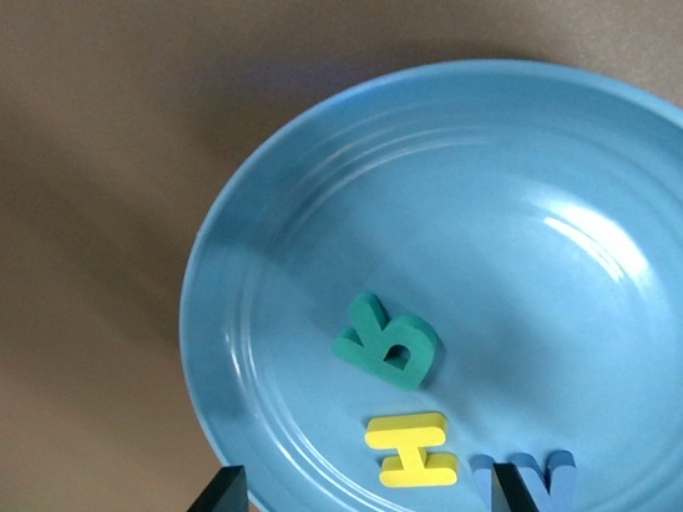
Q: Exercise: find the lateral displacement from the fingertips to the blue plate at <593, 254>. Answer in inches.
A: right: 2.7
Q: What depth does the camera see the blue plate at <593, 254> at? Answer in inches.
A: 5.7
